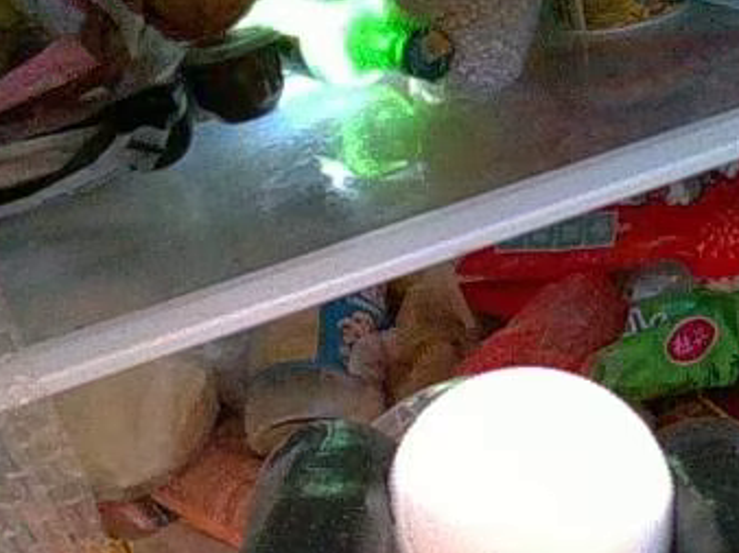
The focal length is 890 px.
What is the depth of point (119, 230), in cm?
47.2
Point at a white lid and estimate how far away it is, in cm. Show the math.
Pixel: (528, 479)
Opposite edges: (394, 511), (670, 511)
Size in pixels = 670 - 394 = 276 px
Physical size ≈ 2.6 cm
Distance from the camera = focal length · physical size / size in pixels = 890 · 2.6 / 276 = 8.4 cm
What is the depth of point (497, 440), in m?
0.085
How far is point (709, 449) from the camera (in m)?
0.088
